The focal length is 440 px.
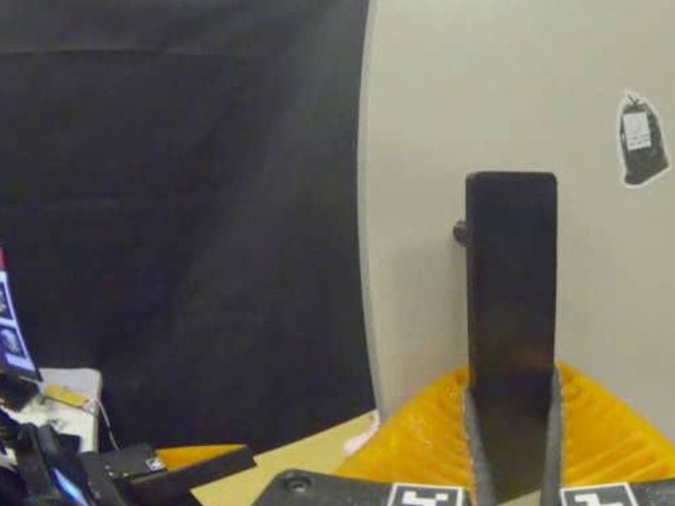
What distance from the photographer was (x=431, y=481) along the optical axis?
0.263ft

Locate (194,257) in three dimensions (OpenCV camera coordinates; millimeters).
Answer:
(-319, 18, 908)

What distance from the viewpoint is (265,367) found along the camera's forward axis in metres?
0.956

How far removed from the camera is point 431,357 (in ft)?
0.476

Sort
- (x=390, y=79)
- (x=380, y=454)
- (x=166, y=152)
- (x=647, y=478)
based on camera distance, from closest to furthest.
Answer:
(x=647, y=478)
(x=380, y=454)
(x=390, y=79)
(x=166, y=152)

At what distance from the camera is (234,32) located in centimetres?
87.8

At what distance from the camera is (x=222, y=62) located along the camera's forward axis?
2.883 feet

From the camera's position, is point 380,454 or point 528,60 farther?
point 528,60

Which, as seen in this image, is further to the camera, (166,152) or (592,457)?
(166,152)

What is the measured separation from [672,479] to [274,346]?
0.950 meters

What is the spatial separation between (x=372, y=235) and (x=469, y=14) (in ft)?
0.324

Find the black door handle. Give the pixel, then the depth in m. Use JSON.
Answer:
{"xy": [511, 289], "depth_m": 0.111}

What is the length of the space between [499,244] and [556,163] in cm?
6.1

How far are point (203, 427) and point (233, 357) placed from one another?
0.241 metres

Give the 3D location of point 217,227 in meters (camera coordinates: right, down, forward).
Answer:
(-0.268, -0.053, 0.915)

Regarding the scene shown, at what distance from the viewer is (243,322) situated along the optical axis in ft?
3.089

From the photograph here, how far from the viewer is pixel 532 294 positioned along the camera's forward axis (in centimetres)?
11.1

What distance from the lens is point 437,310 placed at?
143 millimetres
